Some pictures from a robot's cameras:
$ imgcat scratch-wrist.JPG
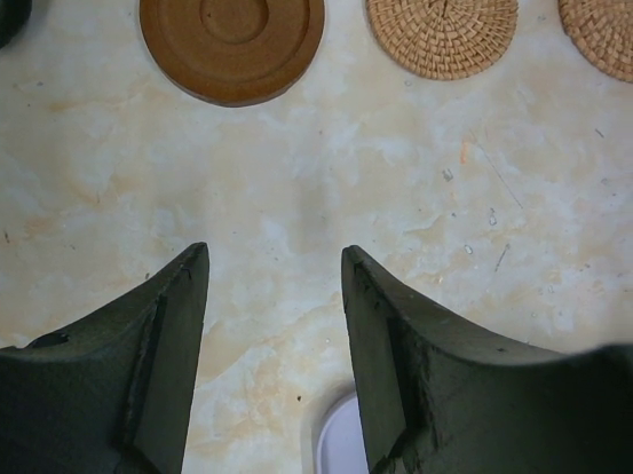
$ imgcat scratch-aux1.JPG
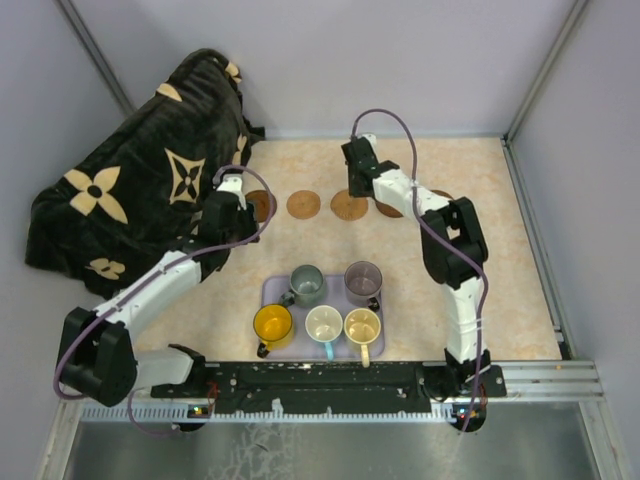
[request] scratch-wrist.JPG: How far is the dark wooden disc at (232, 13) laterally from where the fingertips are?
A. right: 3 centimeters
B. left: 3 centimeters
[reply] B.
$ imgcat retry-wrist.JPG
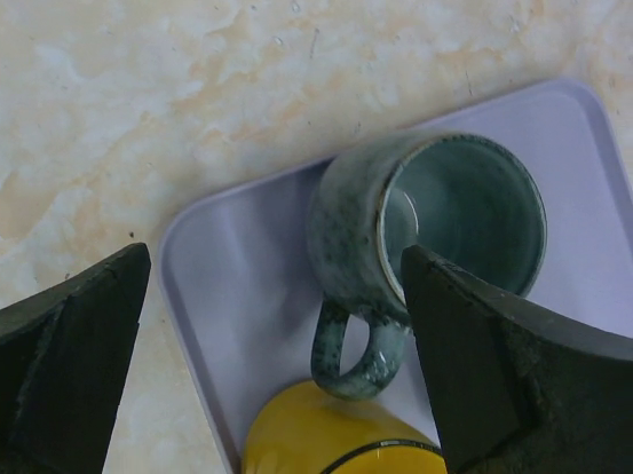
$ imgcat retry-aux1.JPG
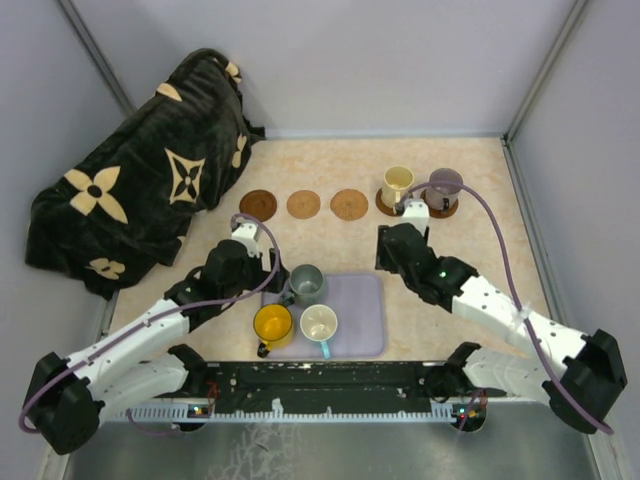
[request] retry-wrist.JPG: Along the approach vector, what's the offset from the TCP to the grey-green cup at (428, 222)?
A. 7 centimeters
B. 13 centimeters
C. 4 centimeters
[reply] A.
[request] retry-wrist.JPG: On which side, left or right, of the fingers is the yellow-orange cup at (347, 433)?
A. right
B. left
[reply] A.
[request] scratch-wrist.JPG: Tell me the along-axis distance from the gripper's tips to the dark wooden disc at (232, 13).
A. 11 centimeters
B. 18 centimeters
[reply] B.
